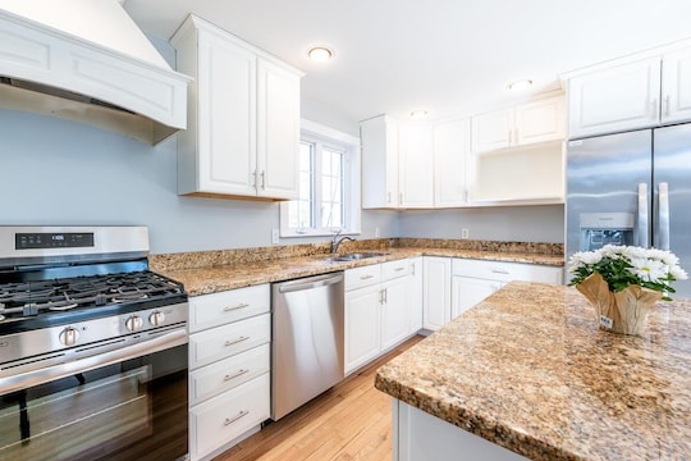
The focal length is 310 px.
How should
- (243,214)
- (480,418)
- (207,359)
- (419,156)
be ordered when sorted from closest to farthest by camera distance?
1. (480,418)
2. (207,359)
3. (243,214)
4. (419,156)

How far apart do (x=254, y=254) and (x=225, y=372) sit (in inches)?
38.8

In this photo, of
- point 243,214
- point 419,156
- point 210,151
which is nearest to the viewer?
point 210,151

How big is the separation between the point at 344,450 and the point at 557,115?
297cm

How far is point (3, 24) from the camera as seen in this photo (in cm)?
100

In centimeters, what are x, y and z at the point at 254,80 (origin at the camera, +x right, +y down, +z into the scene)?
(-60, -97, 198)

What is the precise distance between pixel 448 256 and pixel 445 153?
1.12m

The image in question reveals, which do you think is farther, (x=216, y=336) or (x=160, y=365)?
(x=216, y=336)

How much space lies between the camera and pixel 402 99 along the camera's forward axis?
9.44ft

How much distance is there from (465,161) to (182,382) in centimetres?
302

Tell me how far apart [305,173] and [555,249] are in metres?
2.44

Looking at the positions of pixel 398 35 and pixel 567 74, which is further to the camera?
pixel 567 74

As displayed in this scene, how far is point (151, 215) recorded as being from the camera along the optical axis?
70.6 inches

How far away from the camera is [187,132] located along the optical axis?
5.84ft

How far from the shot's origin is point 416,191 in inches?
135

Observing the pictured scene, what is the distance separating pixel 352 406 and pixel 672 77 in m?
2.94

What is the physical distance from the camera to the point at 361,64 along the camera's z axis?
224 cm

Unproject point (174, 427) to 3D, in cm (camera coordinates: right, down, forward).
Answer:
(-70, 80, 124)

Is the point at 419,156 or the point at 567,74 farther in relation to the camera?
the point at 419,156

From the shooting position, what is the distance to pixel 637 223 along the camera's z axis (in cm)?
213

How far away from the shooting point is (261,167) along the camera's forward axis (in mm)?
2040

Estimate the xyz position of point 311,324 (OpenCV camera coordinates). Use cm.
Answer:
(-22, 58, 193)

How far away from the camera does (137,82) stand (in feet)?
4.30
